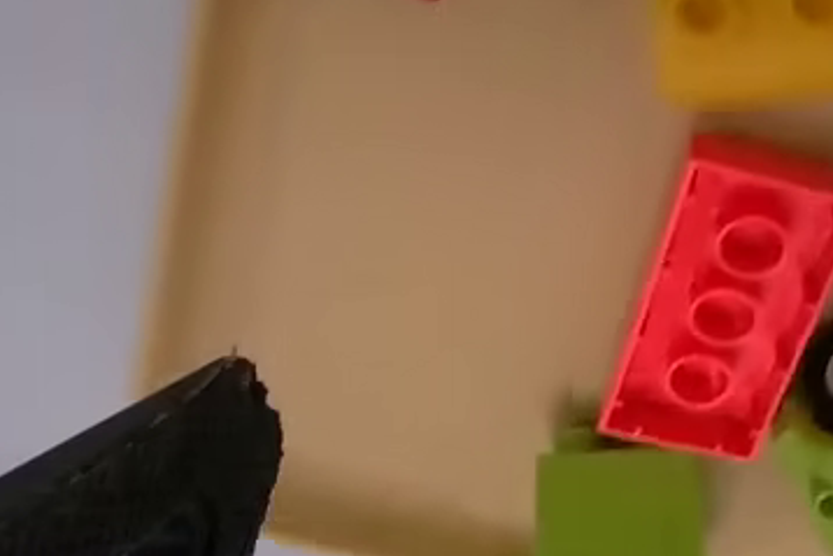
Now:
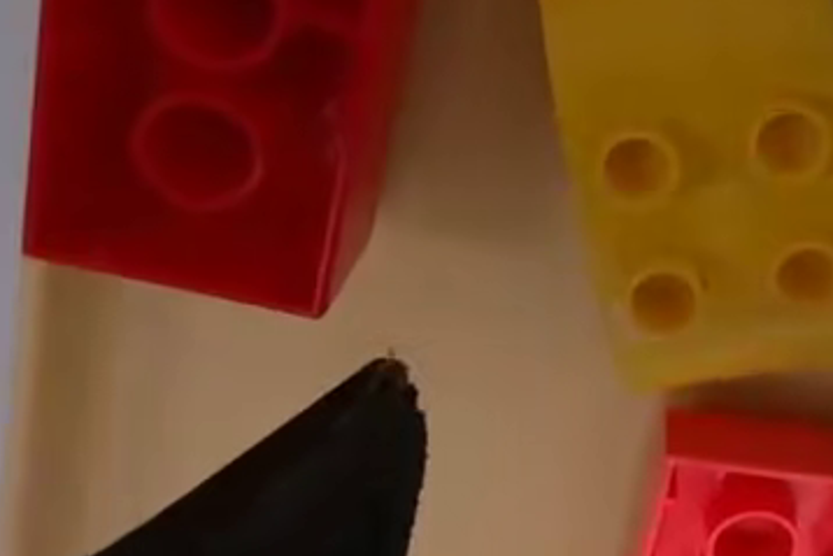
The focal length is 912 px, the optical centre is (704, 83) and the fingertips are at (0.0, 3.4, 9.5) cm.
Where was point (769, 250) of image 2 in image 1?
out of view
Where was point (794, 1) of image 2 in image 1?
out of view
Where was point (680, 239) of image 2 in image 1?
out of view
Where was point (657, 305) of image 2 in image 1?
[696, 15]
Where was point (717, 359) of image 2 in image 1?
[739, 73]
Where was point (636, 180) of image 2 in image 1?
out of view
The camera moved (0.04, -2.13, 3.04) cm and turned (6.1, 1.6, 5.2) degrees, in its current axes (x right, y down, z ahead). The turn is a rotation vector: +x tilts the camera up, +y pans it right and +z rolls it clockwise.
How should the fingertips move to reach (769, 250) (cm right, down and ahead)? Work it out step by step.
In image 1: out of view, so can't triangulate
Estimated depth ≈ 10.6 cm
Right of the camera = (x - centre x) × depth / focal length = (769 - 704) × 10.6 / 912 = 0.8 cm
Down from the camera = (y - centre y) × depth / focal length = (250 - 83) × 10.6 / 912 = 1.9 cm
Offset = (right, down, depth) - fingertips = (0.8, 1.9, 10.6) - (0.0, 3.4, 9.5) = (0.8, -1.5, 1.1) cm
Between the fingers? no
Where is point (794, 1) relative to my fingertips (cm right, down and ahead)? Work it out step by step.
In image 1: out of view, so can't triangulate
Estimated depth ≈ 10.1 cm
Right of the camera = (x - centre x) × depth / focal length = (794 - 704) × 10.1 / 912 = 1.0 cm
Down from the camera = (y - centre y) × depth / focal length = (1 - 83) × 10.1 / 912 = -0.9 cm
Offset = (right, down, depth) - fingertips = (1.0, -0.9, 10.1) - (0.0, 3.4, 9.5) = (1.0, -4.3, 0.6) cm
Between the fingers? no
